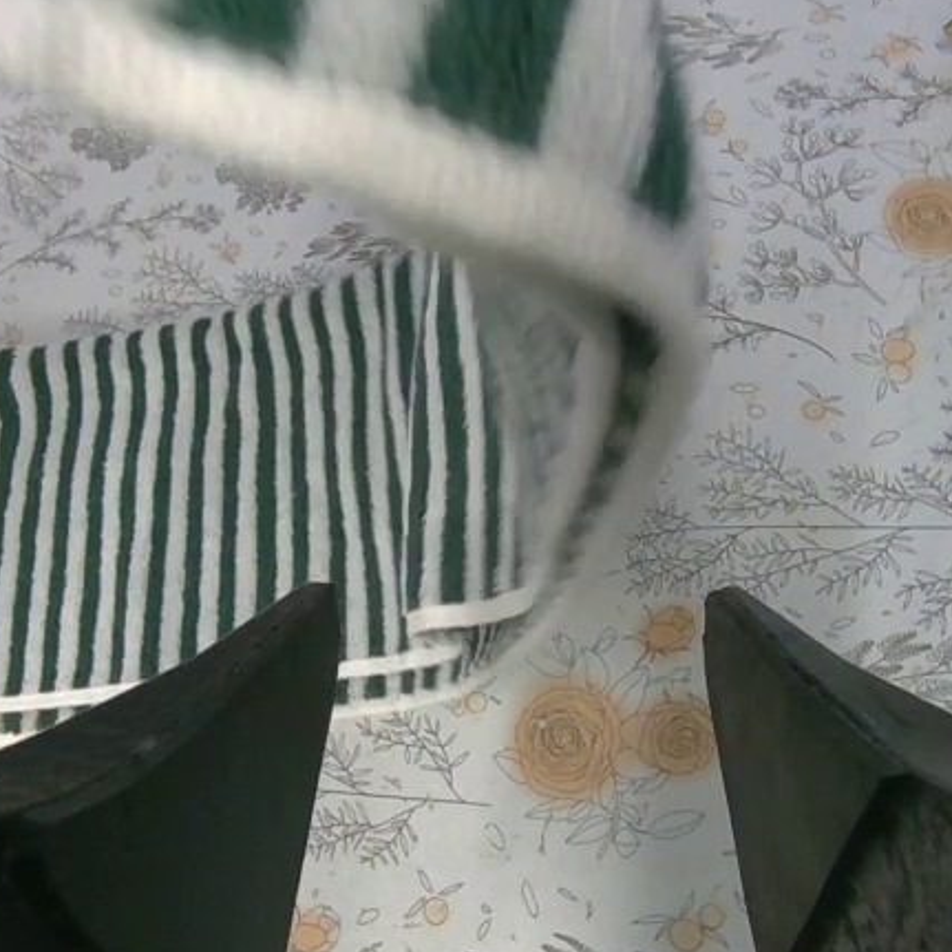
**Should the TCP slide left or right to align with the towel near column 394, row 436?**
I'm going with left.

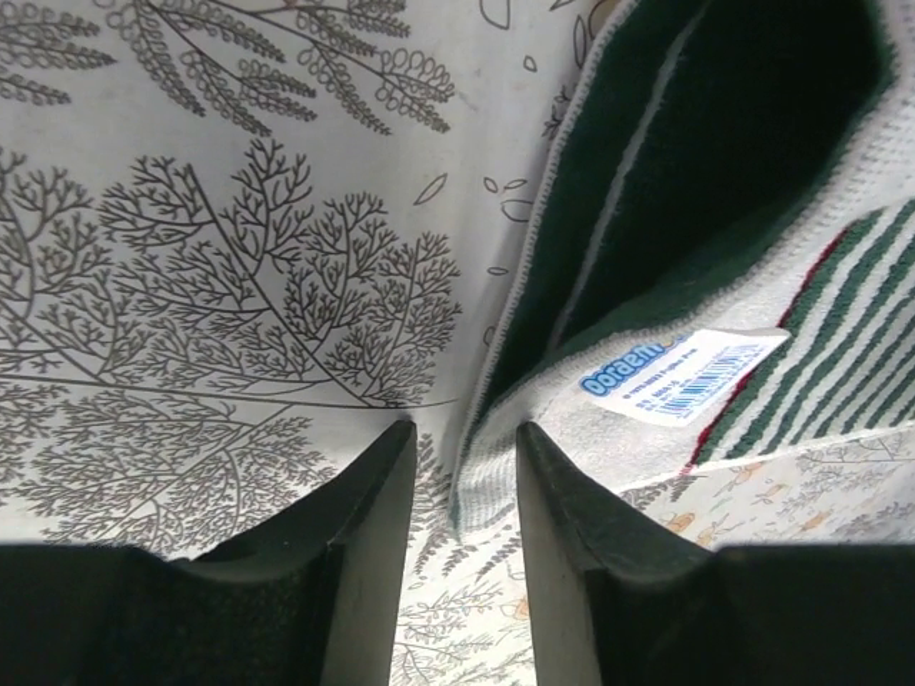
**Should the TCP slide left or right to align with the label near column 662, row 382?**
I'm going with right.

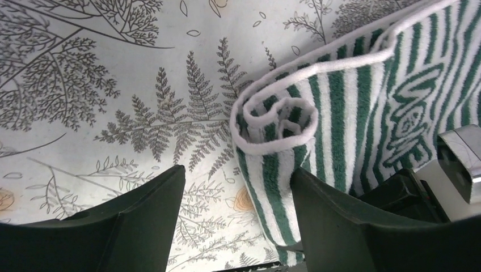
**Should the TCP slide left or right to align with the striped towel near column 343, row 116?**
I'm going with right.

